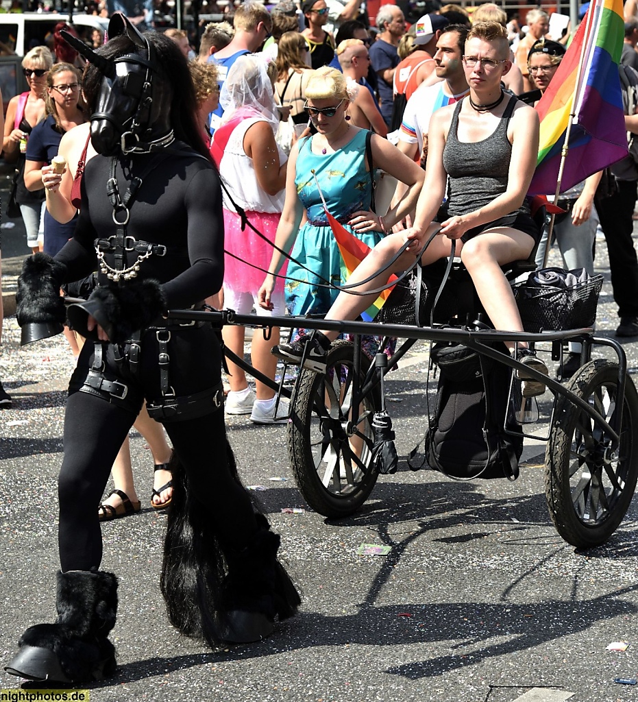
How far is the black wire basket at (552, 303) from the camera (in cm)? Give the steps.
Endpoints: (513, 289), (601, 288)
Actual size ≈ 37.0 cm
Size in pixels = √((601 - 513)² + (289 - 288)²) = 88 px
Focal length ≈ 2230 px
Distance = focal length × actual size / size in pixels = 2230 × 37.0 / 88 = 937.6 cm
